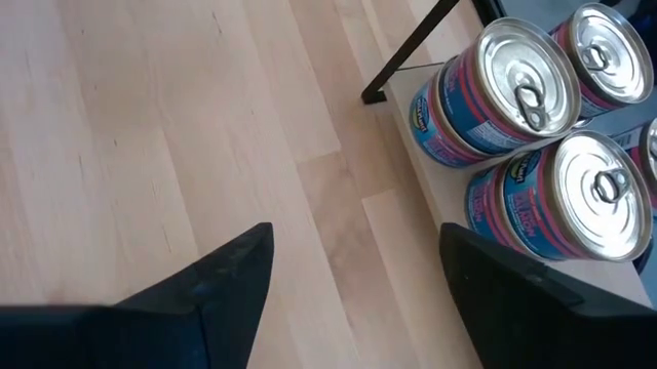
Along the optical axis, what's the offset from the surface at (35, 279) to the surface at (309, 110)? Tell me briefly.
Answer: Around 3.6 inches deeper.
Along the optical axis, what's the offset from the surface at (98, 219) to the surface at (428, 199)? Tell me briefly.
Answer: Around 1.9 inches deeper.
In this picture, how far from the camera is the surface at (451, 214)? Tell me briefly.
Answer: The depth is 10.7 inches.
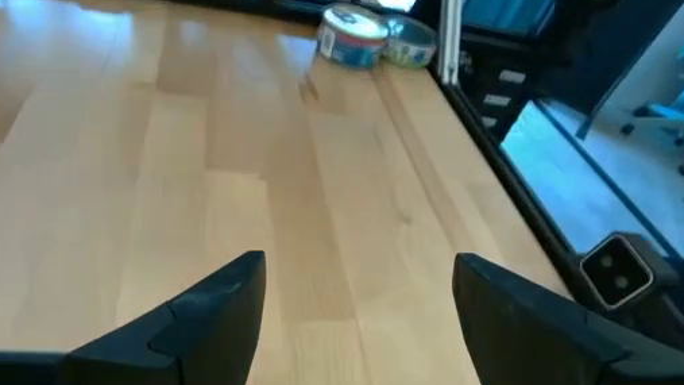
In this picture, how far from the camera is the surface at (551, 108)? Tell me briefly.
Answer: The depth is 91.4 inches.
